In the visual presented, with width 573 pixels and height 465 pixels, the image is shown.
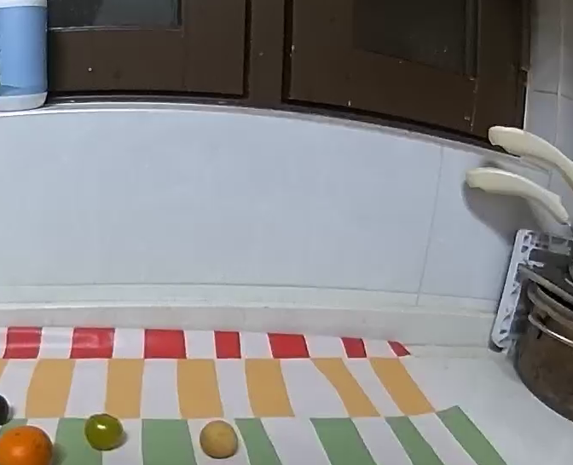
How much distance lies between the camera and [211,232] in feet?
1.809

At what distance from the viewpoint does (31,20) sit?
0.454 meters

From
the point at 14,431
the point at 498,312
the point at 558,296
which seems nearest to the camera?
the point at 14,431

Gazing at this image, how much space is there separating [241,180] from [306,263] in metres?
0.119

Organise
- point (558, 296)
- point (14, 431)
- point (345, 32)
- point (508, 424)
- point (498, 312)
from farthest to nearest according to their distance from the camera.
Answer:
point (498, 312), point (345, 32), point (558, 296), point (508, 424), point (14, 431)

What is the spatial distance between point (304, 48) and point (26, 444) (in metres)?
0.509

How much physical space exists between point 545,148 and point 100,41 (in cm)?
49.4

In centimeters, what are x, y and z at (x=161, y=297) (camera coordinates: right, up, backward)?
(-13.3, -6.9, -54.7)

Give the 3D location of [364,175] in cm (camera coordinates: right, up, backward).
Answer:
(8.8, 6.6, -58.6)

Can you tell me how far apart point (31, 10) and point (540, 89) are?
0.633 m

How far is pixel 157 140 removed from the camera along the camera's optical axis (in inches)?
20.14

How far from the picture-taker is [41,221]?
49.4 centimetres

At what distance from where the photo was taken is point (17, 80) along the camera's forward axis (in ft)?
1.517

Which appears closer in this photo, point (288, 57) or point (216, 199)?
point (216, 199)

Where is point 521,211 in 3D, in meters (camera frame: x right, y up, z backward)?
(0.316, 0.047, -0.662)

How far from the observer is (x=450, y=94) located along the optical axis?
26.26 inches

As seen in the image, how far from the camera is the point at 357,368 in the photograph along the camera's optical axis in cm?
55.1

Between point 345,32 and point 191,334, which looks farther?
point 345,32

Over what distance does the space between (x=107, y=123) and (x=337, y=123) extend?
0.784ft

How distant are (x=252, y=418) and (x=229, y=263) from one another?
0.619 feet

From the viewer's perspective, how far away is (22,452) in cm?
29.4

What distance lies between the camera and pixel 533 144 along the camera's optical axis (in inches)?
21.48

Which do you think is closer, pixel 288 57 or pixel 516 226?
pixel 288 57
